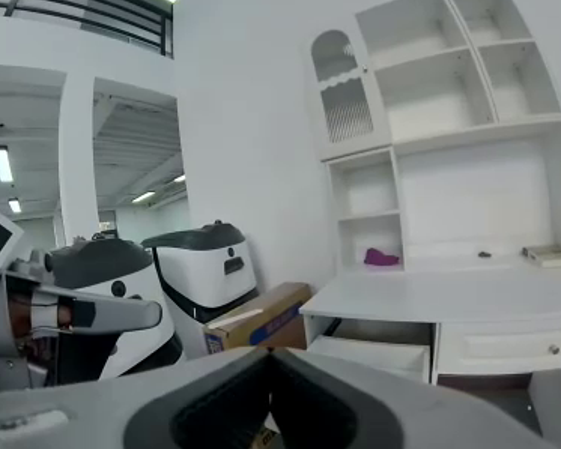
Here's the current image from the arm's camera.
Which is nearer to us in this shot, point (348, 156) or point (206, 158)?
point (348, 156)
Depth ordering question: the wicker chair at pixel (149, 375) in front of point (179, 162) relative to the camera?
I can't tell, because I don't see any wicker chair.
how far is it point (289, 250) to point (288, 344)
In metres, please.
0.548 m
